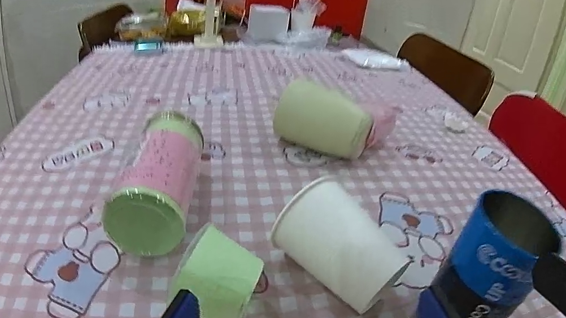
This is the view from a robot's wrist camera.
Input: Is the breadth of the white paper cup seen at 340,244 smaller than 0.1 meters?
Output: Yes.
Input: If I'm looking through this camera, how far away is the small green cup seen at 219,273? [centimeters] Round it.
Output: I'd say 20 centimeters.
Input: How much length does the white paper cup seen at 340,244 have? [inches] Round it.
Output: My estimate is 3 inches.
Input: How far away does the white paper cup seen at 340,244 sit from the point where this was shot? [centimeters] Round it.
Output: Roughly 24 centimeters from the viewpoint.
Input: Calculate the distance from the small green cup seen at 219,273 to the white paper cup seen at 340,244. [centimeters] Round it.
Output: Around 8 centimeters.
